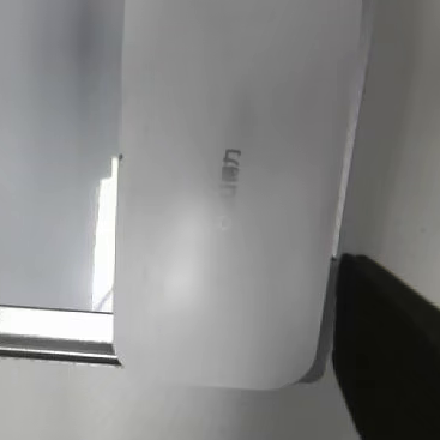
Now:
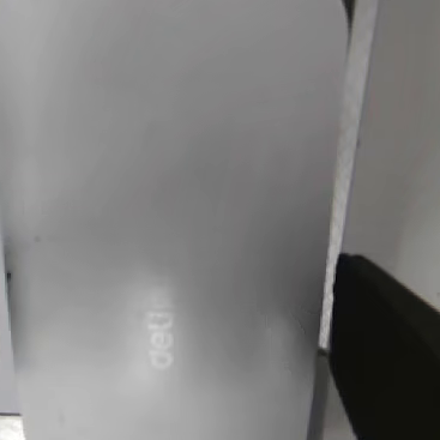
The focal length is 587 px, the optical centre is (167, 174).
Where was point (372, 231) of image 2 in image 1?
[374, 169]
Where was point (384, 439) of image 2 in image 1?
on the gripper
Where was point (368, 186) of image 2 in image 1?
[372, 132]
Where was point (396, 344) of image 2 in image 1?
on the gripper
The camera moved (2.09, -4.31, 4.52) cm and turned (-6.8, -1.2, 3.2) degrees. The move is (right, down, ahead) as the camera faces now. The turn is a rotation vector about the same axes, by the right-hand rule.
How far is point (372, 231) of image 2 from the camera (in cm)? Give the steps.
In image 1: (374, 169)
Lens distortion: small
With the camera's turn undone = (374, 169) rotated by (6.8, 1.2, -3.2) degrees = (387, 86)
Disparity in y = 86 - 231 = -145 px
Pixels from centre = 86 - 174 = -88 px
Depth = (focal length * move down - pixels from centre * move ahead) / disparity = (587 * (-4.31) - (-88) * 4.52) / (-145) = (-2529.97 - (-397.76)) / (-145) = -2132.21 / (-145) = 14.7 cm
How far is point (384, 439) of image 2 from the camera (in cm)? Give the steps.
In image 1: it moves with the camera, so can't triangulate
Depth ≈ 9.5 cm
